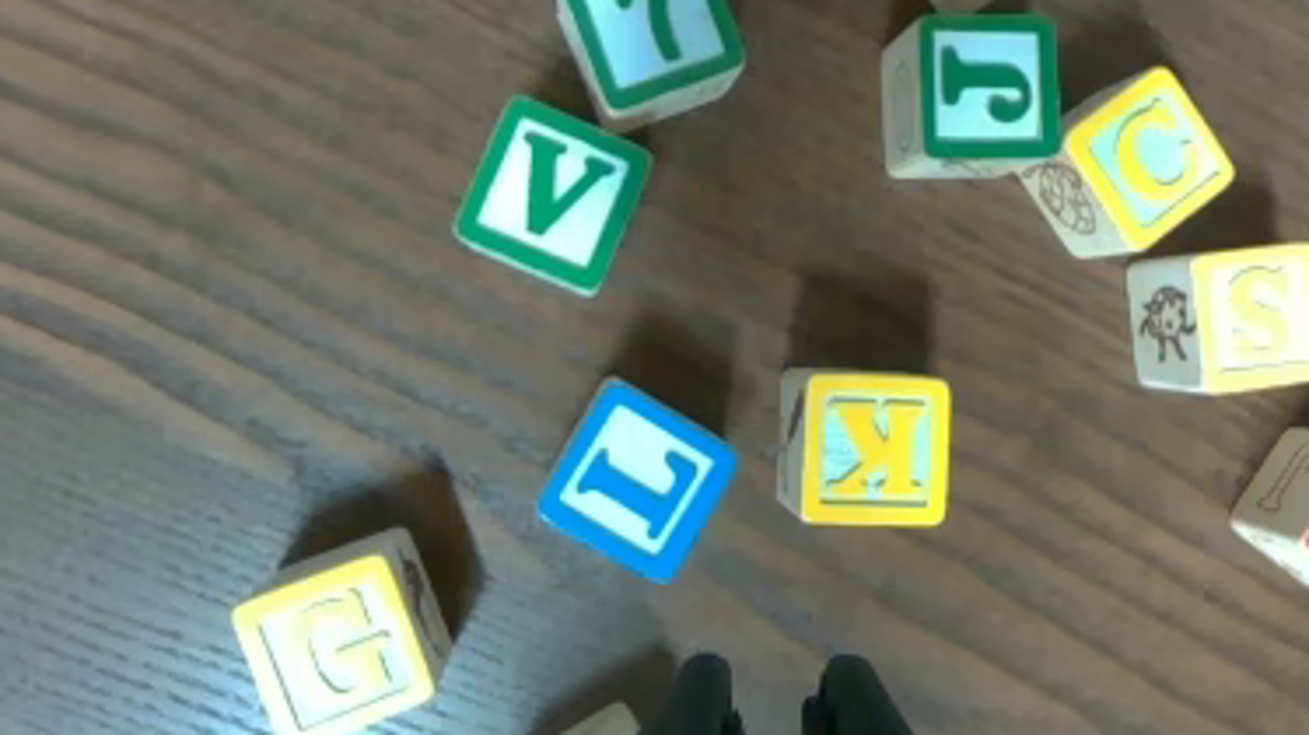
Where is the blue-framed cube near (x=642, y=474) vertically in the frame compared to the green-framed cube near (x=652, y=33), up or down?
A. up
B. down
B. down
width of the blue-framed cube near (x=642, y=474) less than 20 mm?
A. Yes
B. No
B. No
